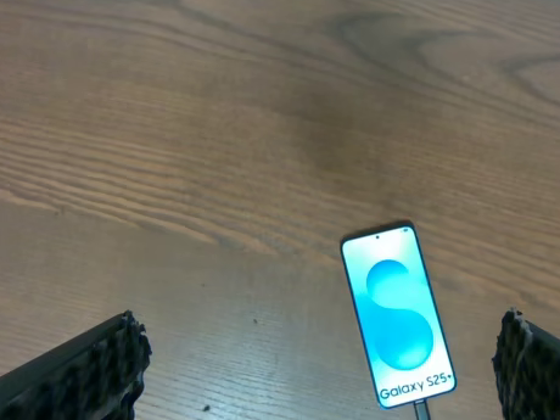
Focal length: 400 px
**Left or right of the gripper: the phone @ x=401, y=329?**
right

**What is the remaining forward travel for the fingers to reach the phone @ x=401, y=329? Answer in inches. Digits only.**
8.1

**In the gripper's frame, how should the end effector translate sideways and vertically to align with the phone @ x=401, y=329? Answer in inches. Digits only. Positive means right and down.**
[2.8, 7.7]

